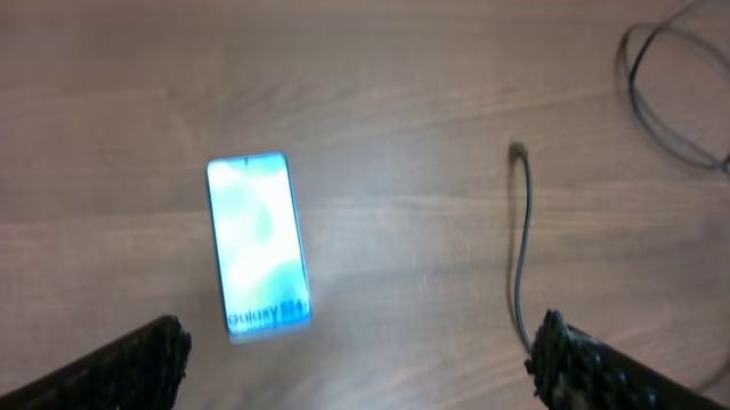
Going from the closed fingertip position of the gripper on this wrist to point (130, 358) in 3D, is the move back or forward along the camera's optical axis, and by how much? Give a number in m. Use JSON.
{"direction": "back", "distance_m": 0.020}

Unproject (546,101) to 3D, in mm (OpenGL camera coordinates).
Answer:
(211, 122, -432)

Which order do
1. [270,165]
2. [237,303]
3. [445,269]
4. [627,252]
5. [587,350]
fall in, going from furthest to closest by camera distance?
[627,252], [445,269], [270,165], [237,303], [587,350]

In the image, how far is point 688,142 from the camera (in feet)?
1.51

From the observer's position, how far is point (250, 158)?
13.68 inches

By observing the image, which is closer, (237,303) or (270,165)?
(237,303)

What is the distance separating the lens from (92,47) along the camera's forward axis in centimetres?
34.7

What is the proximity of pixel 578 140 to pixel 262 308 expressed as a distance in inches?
15.45

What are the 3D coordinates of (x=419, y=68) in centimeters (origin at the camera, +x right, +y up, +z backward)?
(5.8, 15.1, -40.7)

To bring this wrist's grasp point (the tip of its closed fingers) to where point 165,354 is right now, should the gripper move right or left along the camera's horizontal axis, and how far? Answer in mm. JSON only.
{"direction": "left", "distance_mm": 47}

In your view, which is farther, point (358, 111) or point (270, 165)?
point (358, 111)

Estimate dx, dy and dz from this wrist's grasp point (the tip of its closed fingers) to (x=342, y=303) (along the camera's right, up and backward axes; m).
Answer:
(-0.021, -0.059, -0.255)

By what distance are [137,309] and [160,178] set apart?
11.7 cm

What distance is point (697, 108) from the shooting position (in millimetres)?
474

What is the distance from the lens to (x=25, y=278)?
1.002ft

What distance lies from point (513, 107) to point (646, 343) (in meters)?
0.30

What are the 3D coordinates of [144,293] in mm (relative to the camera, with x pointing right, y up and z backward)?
(-193, -76, -320)

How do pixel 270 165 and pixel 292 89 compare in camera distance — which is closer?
pixel 270 165

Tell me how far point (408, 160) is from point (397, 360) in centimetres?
19.8

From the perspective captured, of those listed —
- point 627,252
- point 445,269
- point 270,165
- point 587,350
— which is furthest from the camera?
point 627,252

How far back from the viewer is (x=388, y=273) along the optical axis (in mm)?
363

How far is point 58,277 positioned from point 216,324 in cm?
13.6

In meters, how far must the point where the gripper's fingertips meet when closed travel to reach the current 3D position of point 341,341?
0.27

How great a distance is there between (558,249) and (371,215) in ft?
0.69

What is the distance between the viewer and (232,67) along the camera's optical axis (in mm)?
368

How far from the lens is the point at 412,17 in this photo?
0.42 meters

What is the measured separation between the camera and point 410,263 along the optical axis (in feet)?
1.21
